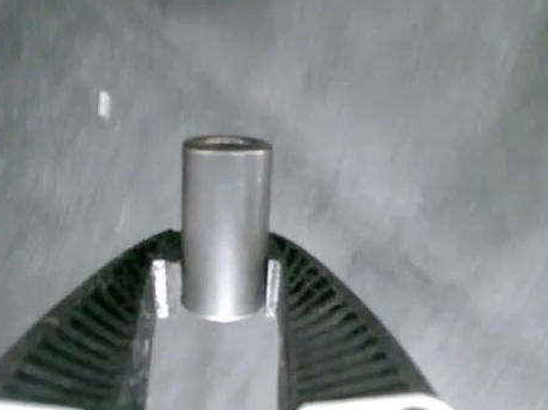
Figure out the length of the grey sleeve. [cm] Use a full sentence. In real life, the grey sleeve is about 4.2 centimeters long.
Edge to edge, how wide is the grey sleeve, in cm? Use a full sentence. A gripper closing on the grey sleeve needs an opening of about 2.0 centimeters.
